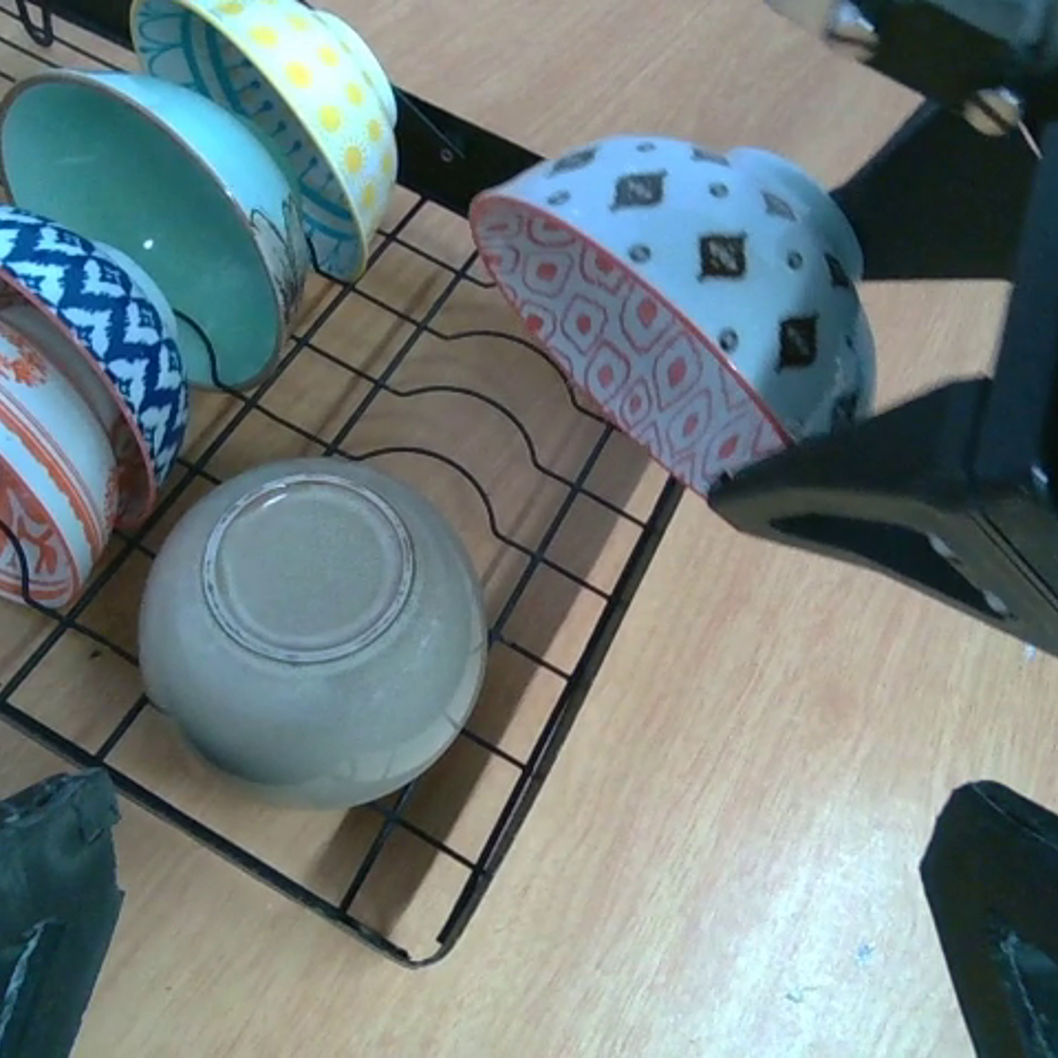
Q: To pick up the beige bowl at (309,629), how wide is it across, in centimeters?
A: Around 10.6 centimeters.
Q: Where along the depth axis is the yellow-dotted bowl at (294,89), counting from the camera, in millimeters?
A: Around 286 millimeters.
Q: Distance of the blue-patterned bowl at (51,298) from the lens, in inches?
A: Around 9.1 inches.
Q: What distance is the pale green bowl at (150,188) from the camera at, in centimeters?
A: Around 31.4 centimeters.
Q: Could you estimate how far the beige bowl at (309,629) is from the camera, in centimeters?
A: Around 23.5 centimeters.
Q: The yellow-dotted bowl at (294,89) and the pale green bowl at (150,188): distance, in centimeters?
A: Around 7.0 centimeters.
